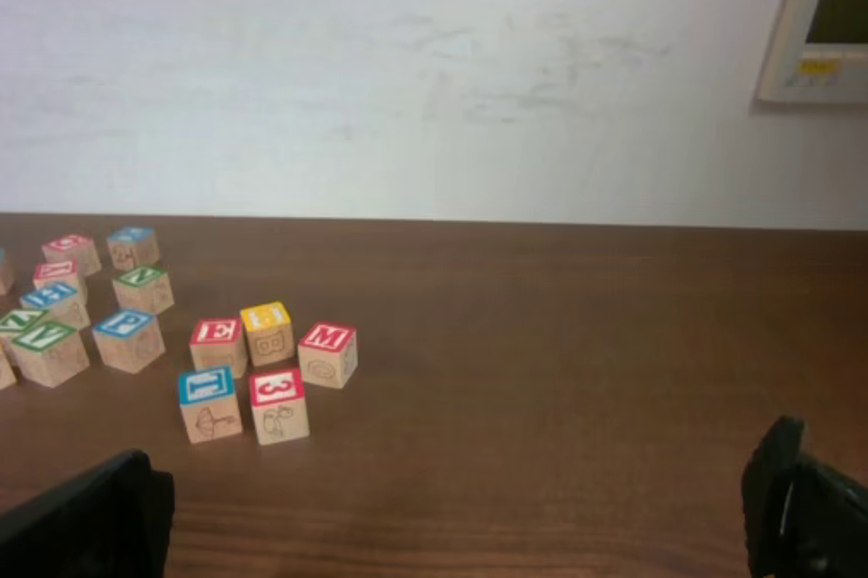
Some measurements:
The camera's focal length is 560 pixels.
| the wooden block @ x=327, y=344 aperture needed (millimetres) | 39 |
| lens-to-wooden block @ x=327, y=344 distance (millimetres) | 368 |
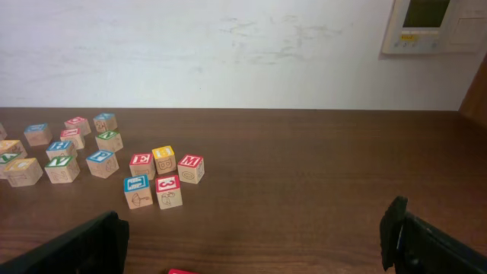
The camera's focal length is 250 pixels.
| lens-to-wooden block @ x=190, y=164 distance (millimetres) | 367 |
